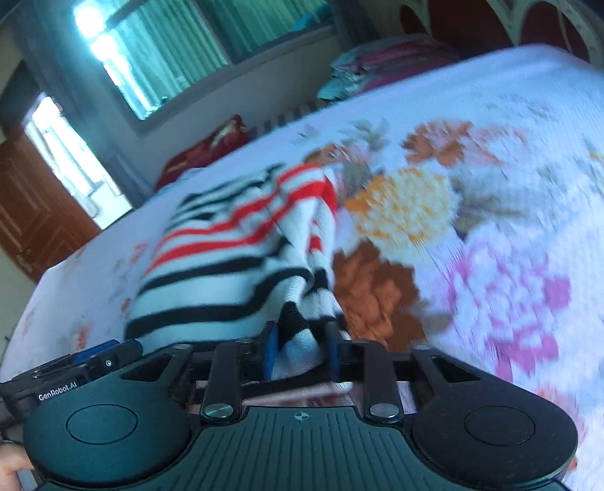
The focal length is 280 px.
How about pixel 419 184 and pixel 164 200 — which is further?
pixel 164 200

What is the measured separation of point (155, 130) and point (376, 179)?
195.9 centimetres

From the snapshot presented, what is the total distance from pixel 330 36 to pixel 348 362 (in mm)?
1940

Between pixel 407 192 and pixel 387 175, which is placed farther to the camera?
pixel 387 175

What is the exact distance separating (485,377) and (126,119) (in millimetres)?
2299

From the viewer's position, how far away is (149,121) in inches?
64.42

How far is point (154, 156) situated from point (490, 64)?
6.818 ft

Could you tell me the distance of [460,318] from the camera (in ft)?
0.514

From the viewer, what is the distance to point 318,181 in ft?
0.847

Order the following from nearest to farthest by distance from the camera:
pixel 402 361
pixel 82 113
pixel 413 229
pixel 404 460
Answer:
pixel 404 460, pixel 402 361, pixel 413 229, pixel 82 113

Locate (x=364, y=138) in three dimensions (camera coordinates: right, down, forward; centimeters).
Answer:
(8.7, -16.9, 35.6)

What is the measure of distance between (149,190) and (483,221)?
2.195 m

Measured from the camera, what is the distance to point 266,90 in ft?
5.158

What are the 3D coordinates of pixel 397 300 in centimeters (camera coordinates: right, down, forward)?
(6.7, 2.8, 18.7)

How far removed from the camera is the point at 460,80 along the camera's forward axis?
1.145 feet

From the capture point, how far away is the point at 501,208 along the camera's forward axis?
0.619 feet

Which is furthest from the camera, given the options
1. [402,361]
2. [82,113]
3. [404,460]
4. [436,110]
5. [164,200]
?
[82,113]

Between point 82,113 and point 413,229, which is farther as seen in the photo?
point 82,113

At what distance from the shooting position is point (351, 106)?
1.464ft

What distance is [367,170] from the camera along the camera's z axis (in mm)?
304

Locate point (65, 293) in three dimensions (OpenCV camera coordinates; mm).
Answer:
(-614, 85, 533)

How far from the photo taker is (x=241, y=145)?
138.7cm

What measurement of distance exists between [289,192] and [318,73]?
67.57 inches
